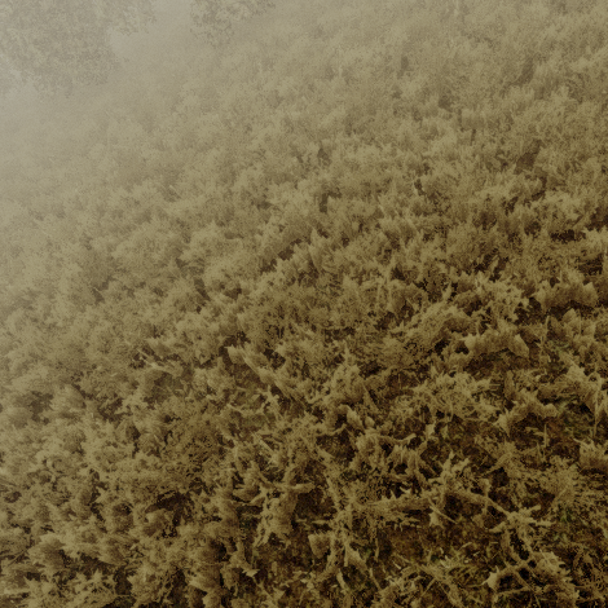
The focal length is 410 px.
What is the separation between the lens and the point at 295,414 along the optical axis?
13.8 feet

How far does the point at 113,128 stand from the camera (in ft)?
30.1

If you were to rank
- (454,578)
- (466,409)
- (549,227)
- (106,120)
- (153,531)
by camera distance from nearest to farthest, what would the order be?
1. (454,578)
2. (466,409)
3. (153,531)
4. (549,227)
5. (106,120)

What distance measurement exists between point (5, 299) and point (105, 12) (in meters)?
8.53

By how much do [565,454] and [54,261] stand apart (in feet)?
24.0

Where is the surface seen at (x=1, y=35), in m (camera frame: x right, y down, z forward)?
(-7.98, -7.08, 10.02)

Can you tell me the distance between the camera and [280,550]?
11.6ft

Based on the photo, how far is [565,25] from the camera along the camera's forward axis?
235 inches

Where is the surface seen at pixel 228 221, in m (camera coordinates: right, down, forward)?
(-1.22, -1.30, 6.41)

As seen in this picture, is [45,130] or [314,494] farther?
[45,130]

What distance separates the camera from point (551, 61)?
18.0 ft

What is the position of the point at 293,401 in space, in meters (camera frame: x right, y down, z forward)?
(-0.13, 1.00, 4.29)

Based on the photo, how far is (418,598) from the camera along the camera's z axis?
3.11 metres

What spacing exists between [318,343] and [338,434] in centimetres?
86

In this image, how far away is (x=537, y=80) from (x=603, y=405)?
14.3 ft

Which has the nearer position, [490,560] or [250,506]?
[490,560]

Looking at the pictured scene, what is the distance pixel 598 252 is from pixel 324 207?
318 centimetres

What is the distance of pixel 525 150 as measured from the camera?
5.16 m

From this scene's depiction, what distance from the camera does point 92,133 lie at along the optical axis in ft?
31.1

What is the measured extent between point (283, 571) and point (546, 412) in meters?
2.44

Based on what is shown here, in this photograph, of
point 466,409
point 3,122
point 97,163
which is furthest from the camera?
point 3,122

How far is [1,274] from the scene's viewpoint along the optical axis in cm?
691
